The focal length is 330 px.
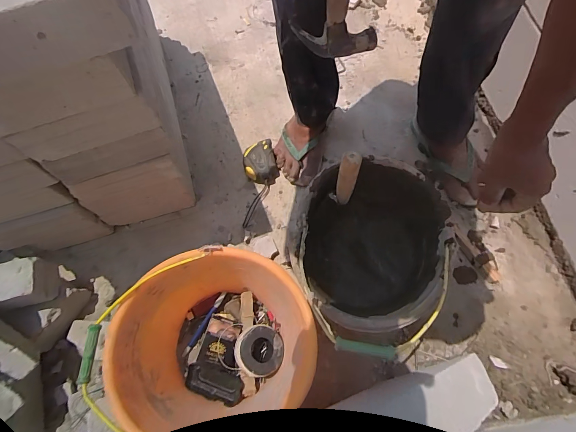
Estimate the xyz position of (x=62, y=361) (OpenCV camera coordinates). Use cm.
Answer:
(-45.2, 29.2, 65.7)

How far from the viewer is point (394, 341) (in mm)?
661

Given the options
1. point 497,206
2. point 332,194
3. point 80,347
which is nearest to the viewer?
point 497,206

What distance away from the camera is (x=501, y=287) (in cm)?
68.7

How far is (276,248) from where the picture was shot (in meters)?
0.734

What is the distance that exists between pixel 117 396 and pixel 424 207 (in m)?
0.618

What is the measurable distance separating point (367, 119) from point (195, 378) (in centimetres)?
71.7

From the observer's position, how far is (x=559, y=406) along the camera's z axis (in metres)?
0.599

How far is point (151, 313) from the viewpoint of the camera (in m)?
0.554

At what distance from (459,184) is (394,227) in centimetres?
20.5

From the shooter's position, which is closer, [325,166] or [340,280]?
[340,280]

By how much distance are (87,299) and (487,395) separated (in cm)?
77.8

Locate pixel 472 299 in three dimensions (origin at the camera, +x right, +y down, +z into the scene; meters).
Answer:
(0.394, 0.178, 0.700)

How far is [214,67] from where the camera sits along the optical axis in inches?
36.84

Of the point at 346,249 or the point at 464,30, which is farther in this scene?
the point at 346,249

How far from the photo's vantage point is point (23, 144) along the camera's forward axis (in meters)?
0.444

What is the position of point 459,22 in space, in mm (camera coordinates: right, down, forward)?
(263, -297, 504)

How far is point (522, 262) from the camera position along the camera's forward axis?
0.713 metres

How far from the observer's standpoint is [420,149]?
808 mm

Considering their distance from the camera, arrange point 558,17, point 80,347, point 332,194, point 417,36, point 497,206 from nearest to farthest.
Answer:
point 558,17
point 497,206
point 332,194
point 80,347
point 417,36

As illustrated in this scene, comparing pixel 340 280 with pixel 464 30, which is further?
pixel 340 280

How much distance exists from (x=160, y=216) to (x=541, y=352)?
0.860 m

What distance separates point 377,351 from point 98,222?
653 millimetres
